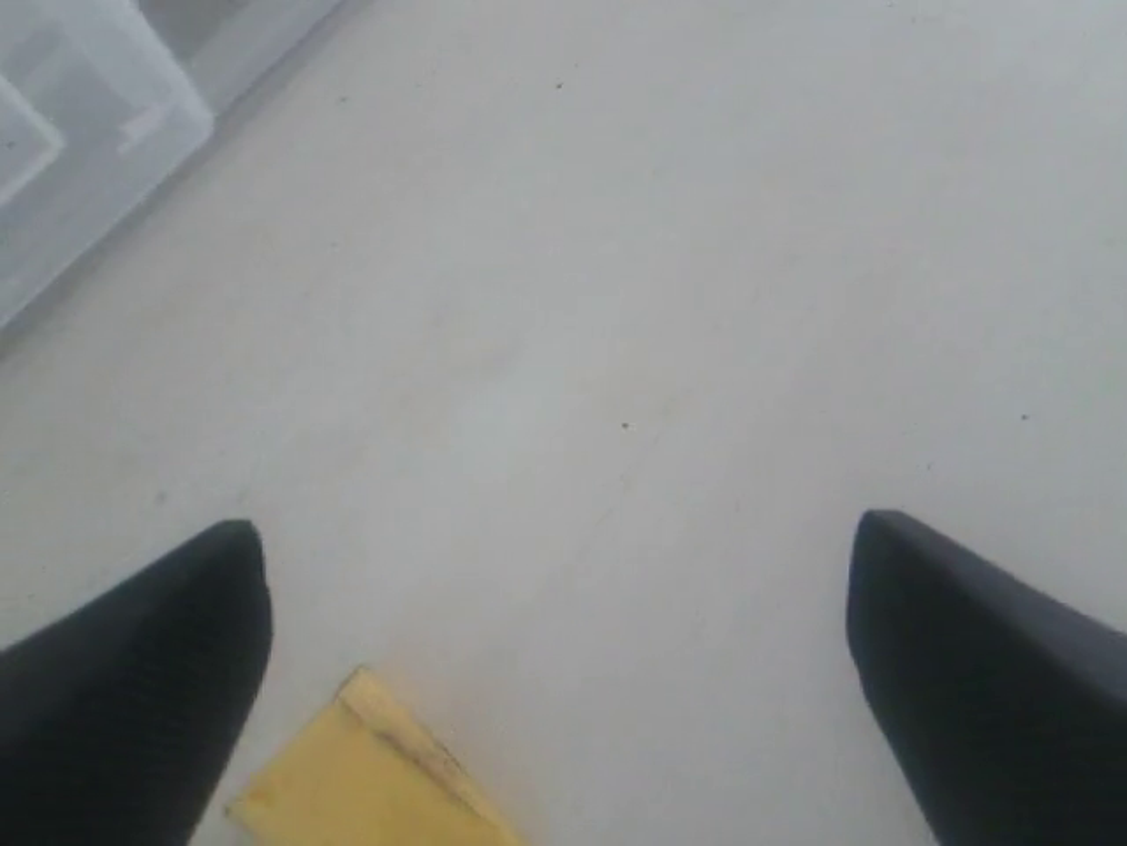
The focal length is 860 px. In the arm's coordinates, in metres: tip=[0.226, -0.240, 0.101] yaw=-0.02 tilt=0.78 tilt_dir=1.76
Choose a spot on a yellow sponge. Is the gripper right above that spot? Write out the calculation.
Yellow sponge: at (370, 786)
Going straight down, the gripper lands at: (655, 684)
Error right in the picture ~ -0.063 m
Error up in the picture ~ -0.024 m
Picture right, in the arm's axes = (cos(yaw), sin(yaw)) = (cos(-0.02), sin(-0.02)) = (1.000, -0.020)
Picture up, in the arm's axes = (-sin(yaw), cos(yaw)) = (0.020, 1.000)
Move = error right * picture right + error up * picture up = -0.063 * (1.000, -0.020) + (-0.024) * (0.020, 1.000) = (-0.063, -0.023) m
New position = tip + move = (0.226, -0.240) + (-0.063, -0.023) = (0.163, -0.263) m
Distance to move = sqrt((-0.063)**2 + (-0.023)**2) = 0.067 m
Lined up (within 0.02 m)? 0.067 >= 0.02, so no
